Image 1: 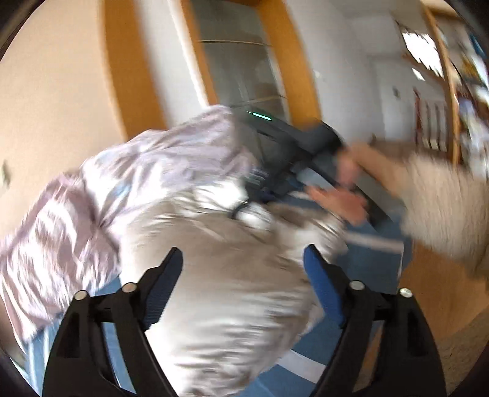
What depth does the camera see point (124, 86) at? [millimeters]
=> 464 mm
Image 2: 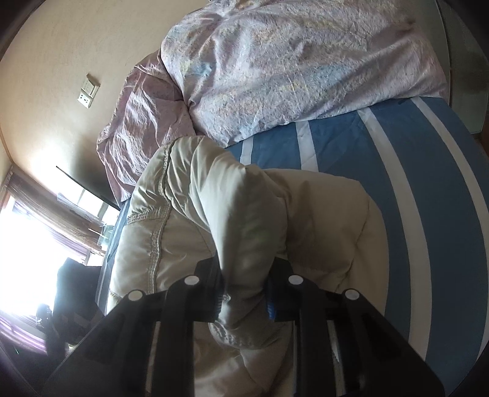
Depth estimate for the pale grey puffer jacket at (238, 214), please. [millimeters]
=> 80 mm
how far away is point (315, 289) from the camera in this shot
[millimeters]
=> 68 mm
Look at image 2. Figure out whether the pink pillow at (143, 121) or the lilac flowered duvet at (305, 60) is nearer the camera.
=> the lilac flowered duvet
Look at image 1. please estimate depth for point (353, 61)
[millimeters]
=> 1851 mm
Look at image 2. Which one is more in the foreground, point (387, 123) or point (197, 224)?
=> point (197, 224)
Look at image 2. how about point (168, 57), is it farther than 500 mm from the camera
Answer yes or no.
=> no
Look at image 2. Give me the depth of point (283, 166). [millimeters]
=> 315 mm
